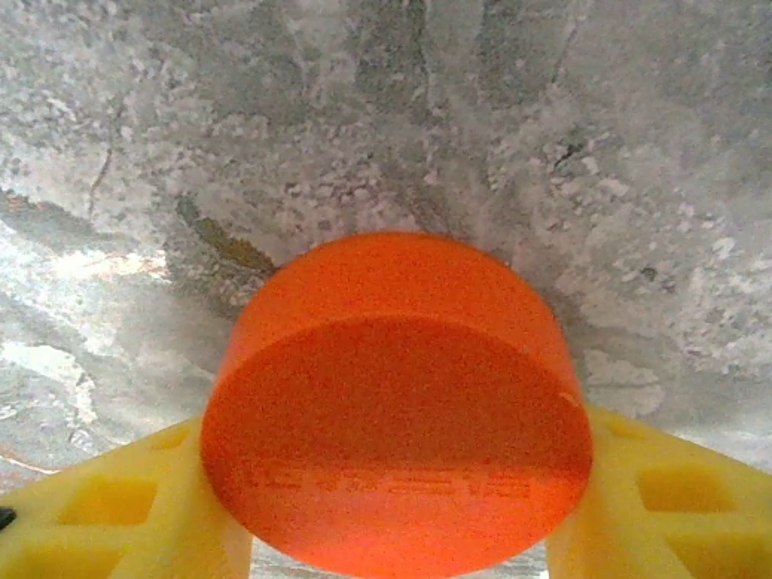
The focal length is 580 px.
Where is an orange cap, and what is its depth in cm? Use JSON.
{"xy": [396, 430], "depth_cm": 7.1}
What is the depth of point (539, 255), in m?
0.080
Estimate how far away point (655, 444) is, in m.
0.077
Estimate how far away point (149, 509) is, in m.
0.069
